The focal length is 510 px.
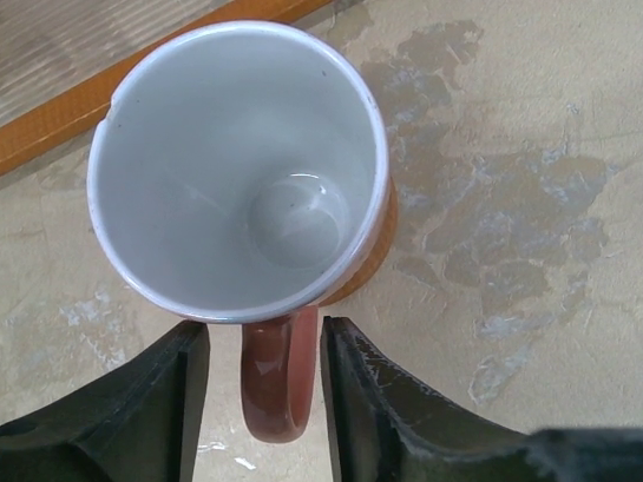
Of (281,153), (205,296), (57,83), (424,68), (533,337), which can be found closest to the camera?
(205,296)

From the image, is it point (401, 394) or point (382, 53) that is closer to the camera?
point (401, 394)

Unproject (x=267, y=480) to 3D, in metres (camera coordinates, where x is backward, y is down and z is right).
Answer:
(-0.225, 0.107, -0.025)

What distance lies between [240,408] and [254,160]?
0.116 meters

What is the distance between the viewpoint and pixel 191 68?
0.143 metres

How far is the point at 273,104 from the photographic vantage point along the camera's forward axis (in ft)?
0.536

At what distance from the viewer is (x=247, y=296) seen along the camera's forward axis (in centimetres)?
15.6

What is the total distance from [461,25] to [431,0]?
1.9 centimetres

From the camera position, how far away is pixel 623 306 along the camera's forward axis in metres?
0.213

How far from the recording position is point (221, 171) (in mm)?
182

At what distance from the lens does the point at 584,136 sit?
22.3cm

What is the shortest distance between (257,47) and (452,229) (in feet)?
0.410

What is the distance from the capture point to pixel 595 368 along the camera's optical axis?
21.1 cm

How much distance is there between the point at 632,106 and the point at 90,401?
23.6 cm

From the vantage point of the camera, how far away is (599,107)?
0.224 metres

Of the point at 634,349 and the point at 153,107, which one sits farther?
the point at 634,349

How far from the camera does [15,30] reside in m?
0.275

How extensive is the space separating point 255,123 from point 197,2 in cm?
12.9

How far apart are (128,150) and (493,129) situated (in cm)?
15.9

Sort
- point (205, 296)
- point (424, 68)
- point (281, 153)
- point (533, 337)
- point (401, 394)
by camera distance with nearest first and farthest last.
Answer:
point (401, 394) < point (205, 296) < point (281, 153) < point (533, 337) < point (424, 68)

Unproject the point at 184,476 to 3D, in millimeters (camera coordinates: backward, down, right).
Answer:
(-112, 53, -31)

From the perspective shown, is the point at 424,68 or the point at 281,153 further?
the point at 424,68

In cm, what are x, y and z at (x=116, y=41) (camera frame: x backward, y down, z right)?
(-26.5, -10.7, -11.0)
